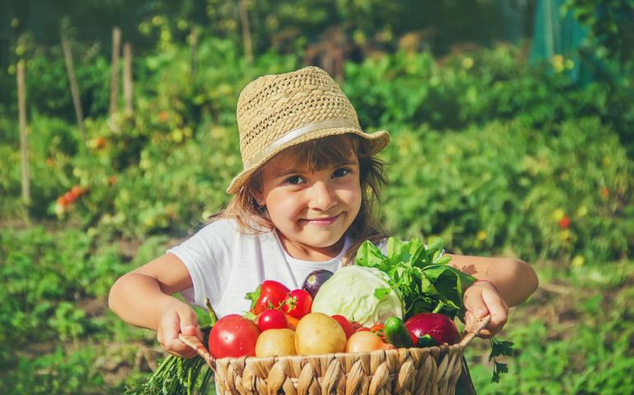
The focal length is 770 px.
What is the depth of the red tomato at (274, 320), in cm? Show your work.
Endpoints: (257, 322), (287, 317)
True size ≈ 8.0 cm
Size in the image = sqrt((287 - 257)^2 + (322 - 317)^2) = 30 px
Distance = focal length * true size / size in the image = 770 * 8.0 / 30 = 205.3 cm
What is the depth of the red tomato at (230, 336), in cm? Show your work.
Endpoints: (208, 335), (259, 335)
True size ≈ 12.9 cm
Size in the image = 259 - 208 = 51 px
Distance = focal length * true size / size in the image = 770 * 12.9 / 51 = 194.8 cm
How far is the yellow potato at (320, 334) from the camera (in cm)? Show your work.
Endpoints: (294, 337), (347, 337)
True size ≈ 12.9 cm
Size in the image = 347 - 294 = 53 px
Distance = focal length * true size / size in the image = 770 * 12.9 / 53 = 187.4 cm
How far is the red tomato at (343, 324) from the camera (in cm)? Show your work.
Endpoints: (332, 315), (349, 337)
True size ≈ 7.3 cm
Size in the image = sqrt((349 - 332)^2 + (337 - 315)^2) = 28 px
Distance = focal length * true size / size in the image = 770 * 7.3 / 28 = 200.8 cm
